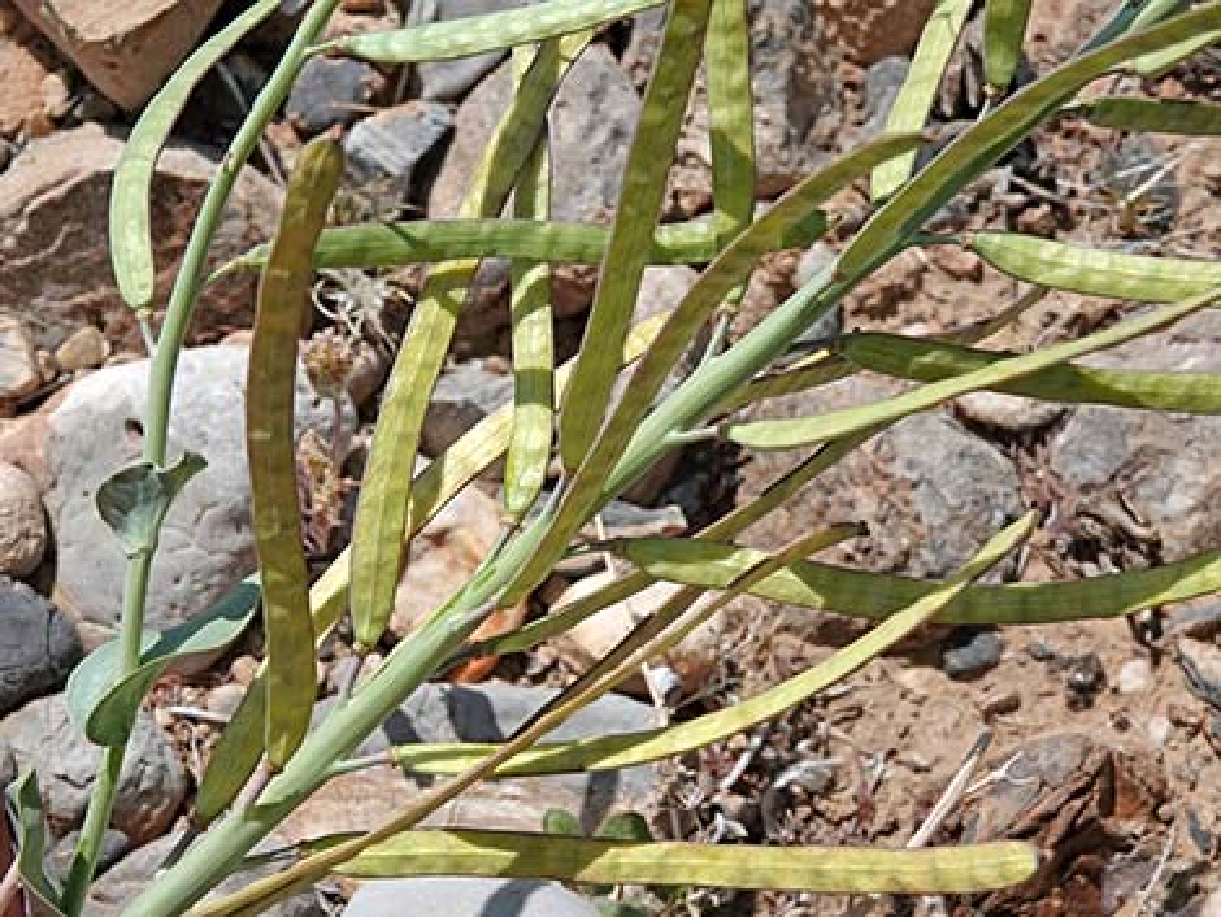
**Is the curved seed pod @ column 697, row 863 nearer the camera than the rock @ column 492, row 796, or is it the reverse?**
the curved seed pod

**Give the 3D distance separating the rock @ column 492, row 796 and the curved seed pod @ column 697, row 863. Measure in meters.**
0.12 metres

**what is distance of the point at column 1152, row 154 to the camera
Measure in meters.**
0.48 metres

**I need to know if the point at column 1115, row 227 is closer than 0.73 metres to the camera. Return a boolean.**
true

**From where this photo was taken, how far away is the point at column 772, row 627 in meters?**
0.44 metres

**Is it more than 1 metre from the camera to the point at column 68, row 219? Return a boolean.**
false

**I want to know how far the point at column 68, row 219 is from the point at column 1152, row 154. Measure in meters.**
0.17 metres

